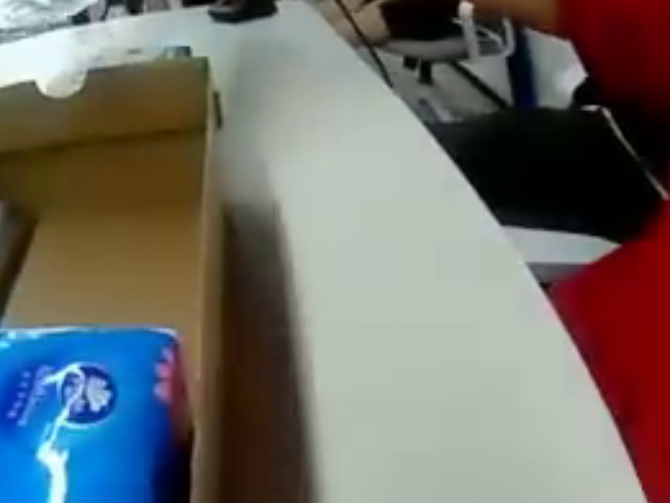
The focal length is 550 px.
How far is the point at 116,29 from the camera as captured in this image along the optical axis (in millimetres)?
669

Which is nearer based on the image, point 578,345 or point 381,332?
point 381,332

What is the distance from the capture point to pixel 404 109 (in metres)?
0.450

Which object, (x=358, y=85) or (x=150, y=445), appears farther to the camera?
(x=358, y=85)

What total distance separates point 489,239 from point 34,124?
0.261 meters

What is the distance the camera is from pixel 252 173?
1.156 ft

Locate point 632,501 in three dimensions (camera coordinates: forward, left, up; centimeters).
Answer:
(18.9, -13.4, -9.2)

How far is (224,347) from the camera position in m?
0.230

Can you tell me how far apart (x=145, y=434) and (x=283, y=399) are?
8.9cm

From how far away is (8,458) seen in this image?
0.115 meters

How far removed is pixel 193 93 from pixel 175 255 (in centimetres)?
8.7

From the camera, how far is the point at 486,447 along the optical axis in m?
0.205

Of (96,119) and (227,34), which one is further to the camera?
(227,34)

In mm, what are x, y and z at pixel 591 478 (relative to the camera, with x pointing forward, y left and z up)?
(197, -114, -84)

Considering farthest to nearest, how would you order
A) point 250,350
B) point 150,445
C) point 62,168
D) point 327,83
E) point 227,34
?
point 227,34, point 327,83, point 62,168, point 250,350, point 150,445

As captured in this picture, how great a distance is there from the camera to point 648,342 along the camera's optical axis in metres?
0.264

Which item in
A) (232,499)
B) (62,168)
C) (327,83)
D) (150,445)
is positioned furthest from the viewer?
(327,83)

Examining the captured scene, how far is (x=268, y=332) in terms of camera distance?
0.797 ft

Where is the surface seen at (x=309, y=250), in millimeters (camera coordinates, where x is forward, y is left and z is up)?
(291, 14, 1)

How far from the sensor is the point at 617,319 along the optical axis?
30.0 centimetres

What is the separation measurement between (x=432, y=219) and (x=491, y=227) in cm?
3.7

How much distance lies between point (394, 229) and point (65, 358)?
207 mm

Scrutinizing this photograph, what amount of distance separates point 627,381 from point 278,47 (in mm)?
472
